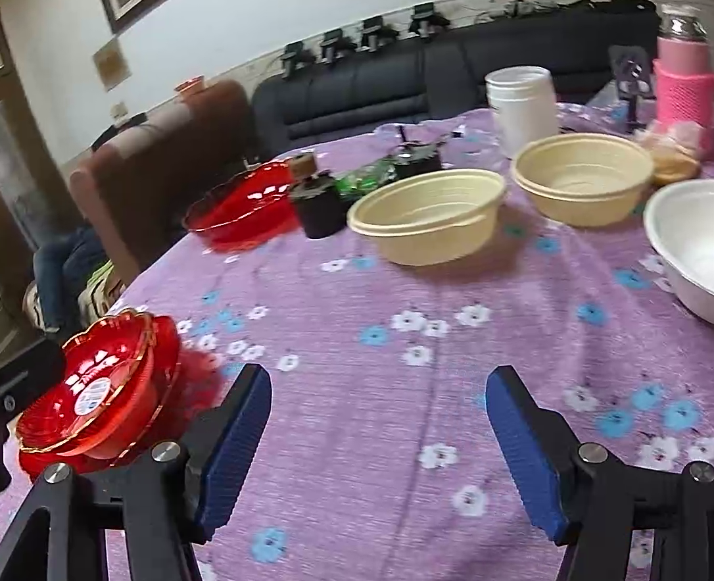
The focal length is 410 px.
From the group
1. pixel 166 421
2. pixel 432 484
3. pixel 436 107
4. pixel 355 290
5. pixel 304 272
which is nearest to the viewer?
pixel 432 484

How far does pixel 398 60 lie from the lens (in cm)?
133.7

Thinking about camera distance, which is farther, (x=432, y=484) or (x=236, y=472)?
(x=432, y=484)

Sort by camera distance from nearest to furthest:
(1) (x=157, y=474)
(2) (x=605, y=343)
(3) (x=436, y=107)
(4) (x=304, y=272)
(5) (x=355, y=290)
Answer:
1. (1) (x=157, y=474)
2. (2) (x=605, y=343)
3. (5) (x=355, y=290)
4. (4) (x=304, y=272)
5. (3) (x=436, y=107)

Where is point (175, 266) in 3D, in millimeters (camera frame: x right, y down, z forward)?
(-252, -30, 523)

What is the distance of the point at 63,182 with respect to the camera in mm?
2655

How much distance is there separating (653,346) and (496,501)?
141 mm

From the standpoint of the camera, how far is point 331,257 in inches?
16.45

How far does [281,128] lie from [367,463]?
1634mm

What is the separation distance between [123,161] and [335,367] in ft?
4.434

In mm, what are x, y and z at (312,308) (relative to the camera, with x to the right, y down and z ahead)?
(-40, 16, 362)

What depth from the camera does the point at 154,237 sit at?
141.3 cm

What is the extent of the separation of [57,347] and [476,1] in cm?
173.6

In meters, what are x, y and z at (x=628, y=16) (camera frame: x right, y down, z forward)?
(0.970, -0.972, 0.955)

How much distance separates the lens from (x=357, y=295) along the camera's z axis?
35.6 centimetres

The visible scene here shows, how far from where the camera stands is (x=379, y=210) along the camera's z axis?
400 mm

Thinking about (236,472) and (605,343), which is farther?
(605,343)

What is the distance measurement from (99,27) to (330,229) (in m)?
2.586

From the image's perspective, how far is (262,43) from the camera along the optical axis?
5.369 ft

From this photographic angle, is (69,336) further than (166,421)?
Yes

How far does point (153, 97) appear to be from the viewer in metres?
2.017

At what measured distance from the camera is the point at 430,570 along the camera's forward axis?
0.537 feet

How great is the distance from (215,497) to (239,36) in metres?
2.095
